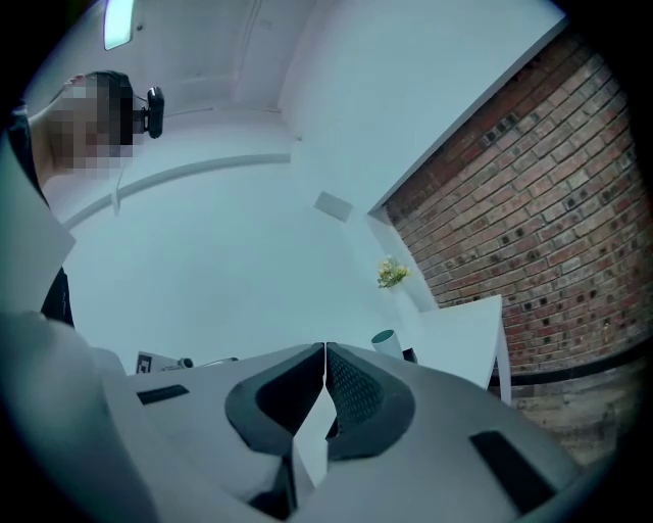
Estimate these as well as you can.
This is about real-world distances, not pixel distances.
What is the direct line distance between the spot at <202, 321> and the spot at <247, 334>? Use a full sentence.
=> From the spot at <202, 321> to the spot at <247, 334> it is 0.190 m.
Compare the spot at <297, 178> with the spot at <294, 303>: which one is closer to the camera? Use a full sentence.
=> Comparing the spot at <297, 178> with the spot at <294, 303>, the nearer to the camera is the spot at <294, 303>.
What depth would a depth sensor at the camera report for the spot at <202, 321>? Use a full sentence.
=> Relative to the camera, the spot at <202, 321> sits at a depth of 0.489 m.
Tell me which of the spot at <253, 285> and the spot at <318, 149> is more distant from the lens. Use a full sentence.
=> Seen from the camera, of the spot at <253, 285> and the spot at <318, 149> the further one is the spot at <318, 149>.
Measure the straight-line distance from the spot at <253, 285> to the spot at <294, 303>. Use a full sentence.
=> The 3D distance between the spot at <253, 285> and the spot at <294, 303> comes to 0.199 m.
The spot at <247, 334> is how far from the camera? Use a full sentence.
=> The spot at <247, 334> appears at a camera distance of 0.546 m.
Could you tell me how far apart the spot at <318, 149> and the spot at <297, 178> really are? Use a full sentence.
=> The actual distance between the spot at <318, 149> and the spot at <297, 178> is close to 0.293 m.
